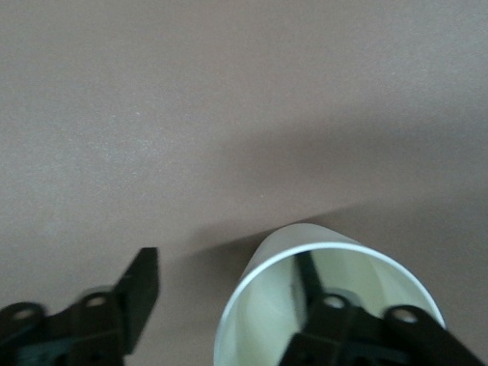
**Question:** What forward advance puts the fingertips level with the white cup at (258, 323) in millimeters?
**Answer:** 19

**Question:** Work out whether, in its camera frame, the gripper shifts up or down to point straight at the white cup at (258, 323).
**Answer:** down

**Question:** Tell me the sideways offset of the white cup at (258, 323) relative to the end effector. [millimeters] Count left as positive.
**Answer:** -16

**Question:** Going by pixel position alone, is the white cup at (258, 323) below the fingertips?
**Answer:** yes

